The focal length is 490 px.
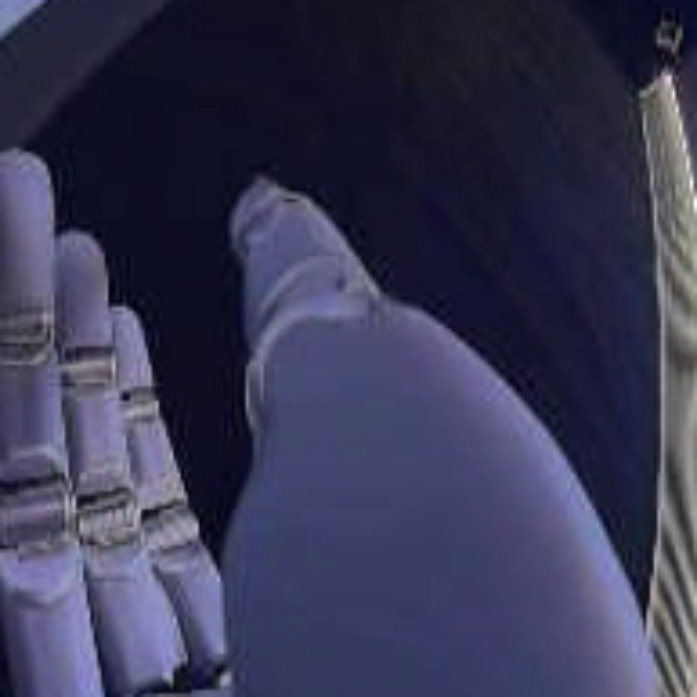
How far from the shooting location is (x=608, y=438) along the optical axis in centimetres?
152.8

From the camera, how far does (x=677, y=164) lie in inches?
94.44

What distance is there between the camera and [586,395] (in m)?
1.464

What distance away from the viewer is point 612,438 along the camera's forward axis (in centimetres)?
154.8
